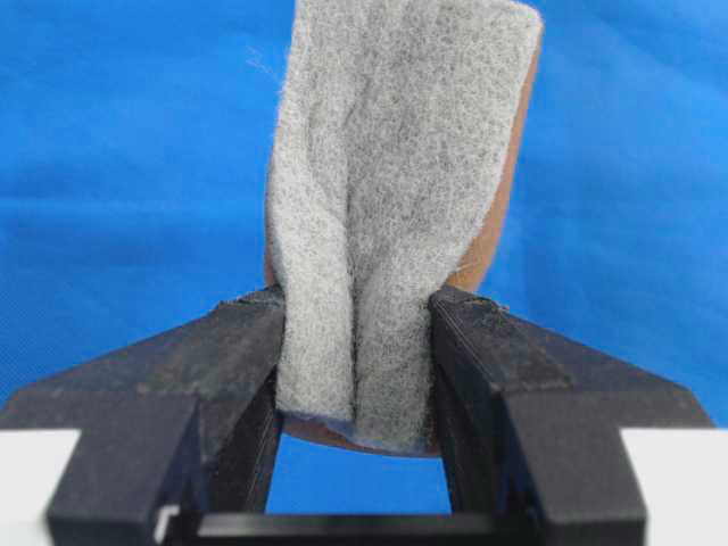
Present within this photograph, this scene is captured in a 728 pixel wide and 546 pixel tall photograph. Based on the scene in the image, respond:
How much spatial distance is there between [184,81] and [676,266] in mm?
224

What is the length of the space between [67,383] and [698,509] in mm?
81

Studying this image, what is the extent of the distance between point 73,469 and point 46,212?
24.3 centimetres

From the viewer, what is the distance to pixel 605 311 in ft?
0.943

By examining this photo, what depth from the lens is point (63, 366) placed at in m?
0.103

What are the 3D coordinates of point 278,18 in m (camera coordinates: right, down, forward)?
(-0.034, -0.115, 0.333)

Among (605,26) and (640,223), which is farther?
(605,26)

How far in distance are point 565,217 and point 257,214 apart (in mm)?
128

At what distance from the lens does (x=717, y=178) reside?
30.8 cm

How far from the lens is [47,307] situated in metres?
0.288

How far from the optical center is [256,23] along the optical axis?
332 millimetres

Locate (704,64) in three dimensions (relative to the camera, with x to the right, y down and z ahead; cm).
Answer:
(16.1, -9.3, 32.8)

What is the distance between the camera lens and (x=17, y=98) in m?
0.318

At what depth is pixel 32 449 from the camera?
0.089m

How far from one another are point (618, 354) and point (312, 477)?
7.01 inches

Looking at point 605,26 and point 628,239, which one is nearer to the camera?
point 628,239

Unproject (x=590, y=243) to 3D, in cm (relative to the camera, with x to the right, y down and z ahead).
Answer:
(9.9, -1.0, 29.8)

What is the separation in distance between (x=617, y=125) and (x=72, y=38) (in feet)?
0.812

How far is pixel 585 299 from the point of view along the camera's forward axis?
28.9cm

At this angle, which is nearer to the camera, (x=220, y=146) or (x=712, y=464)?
(x=712, y=464)

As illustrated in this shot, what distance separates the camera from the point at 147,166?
0.308 m

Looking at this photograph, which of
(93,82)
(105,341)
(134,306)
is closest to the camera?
(105,341)

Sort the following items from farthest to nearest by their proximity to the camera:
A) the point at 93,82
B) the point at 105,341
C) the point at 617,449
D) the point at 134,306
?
the point at 93,82, the point at 134,306, the point at 105,341, the point at 617,449
